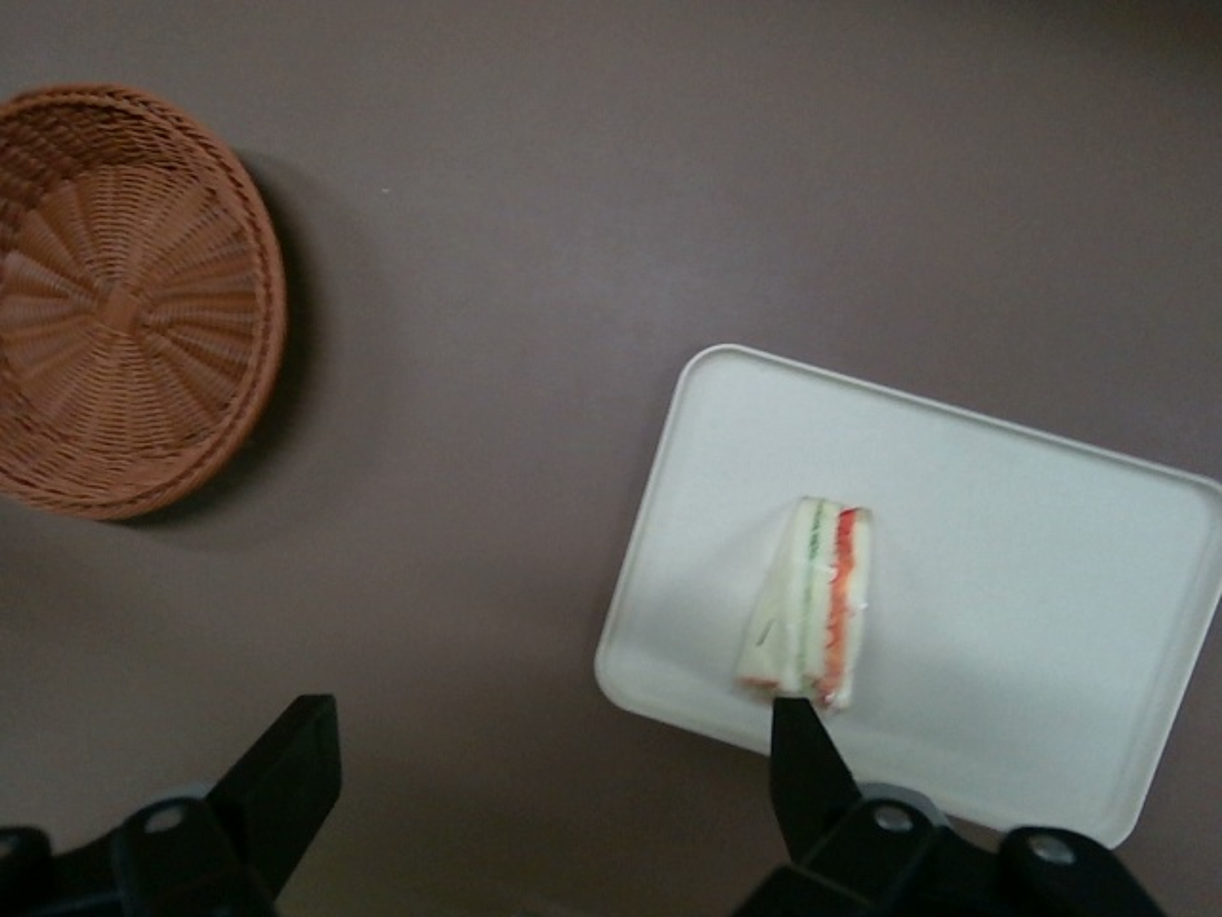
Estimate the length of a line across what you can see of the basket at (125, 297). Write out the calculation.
Real size ≈ 27.8 cm
Edge pixels: (143, 94), (143, 512)
Size in pixels = 512 - 94 = 418 px
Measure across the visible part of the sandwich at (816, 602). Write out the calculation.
Real size ≈ 6.9 cm
Edge pixels: (761, 590), (864, 613)
Size in pixels = √((864 - 761)² + (613 - 590)²) = 106 px
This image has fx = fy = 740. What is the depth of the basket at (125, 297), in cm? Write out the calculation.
Distance = focal length × real size / size in pixels = 740 × 27.8 / 418 = 49.2 cm
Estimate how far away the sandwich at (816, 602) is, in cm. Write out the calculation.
Distance = focal length × real size / size in pixels = 740 × 6.9 / 106 = 48.2 cm
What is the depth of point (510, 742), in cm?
54.1
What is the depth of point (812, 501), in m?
0.507
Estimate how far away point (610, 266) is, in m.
0.515
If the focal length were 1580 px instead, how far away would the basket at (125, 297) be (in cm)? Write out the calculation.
Distance = focal length × real size / size in pixels = 1580 × 27.8 / 418 = 105.1 cm
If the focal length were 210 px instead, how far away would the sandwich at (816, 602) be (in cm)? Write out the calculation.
Distance = focal length × real size / size in pixels = 210 × 6.9 / 106 = 13.7 cm
